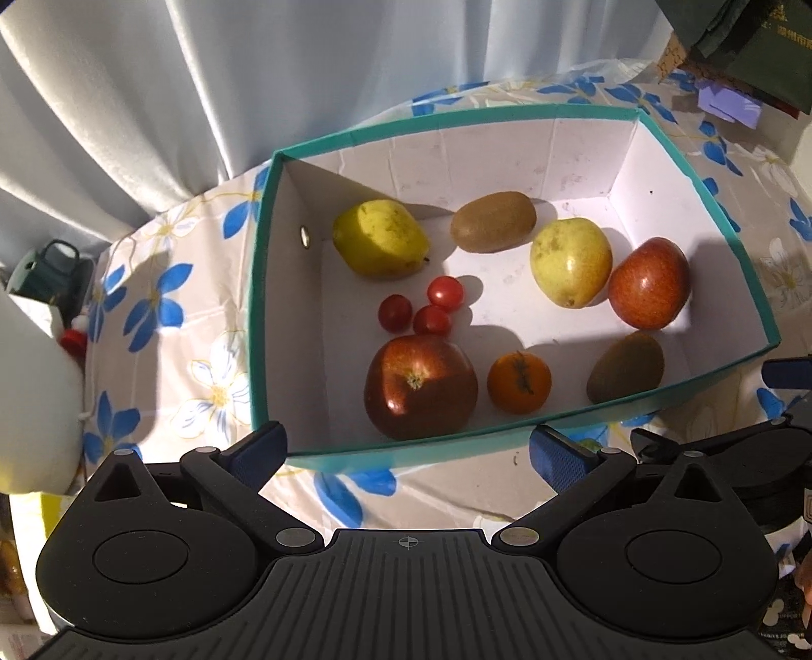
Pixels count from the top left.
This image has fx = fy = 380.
Q1. Suppose the robot spins its wrist half a turn around the camera's viewing axis. Would the small orange located at (520, 381) then appear right or left of the yellow pear located at (379, 239)?
A1. left

Q2. With x growing to the right, is centre_x minus the teal box located at (602, 163)'s x less than zero?
A2. yes

Q3. True or false: from the camera, it is false that the small orange located at (520, 381) is left of the yellow pear located at (379, 239)?
A3. true

Q4. Using screen coordinates where y increases downward, is the dy needed to move a cursor from the small orange located at (520, 381) to the yellow pear located at (379, 239) positive or negative?
A4. negative

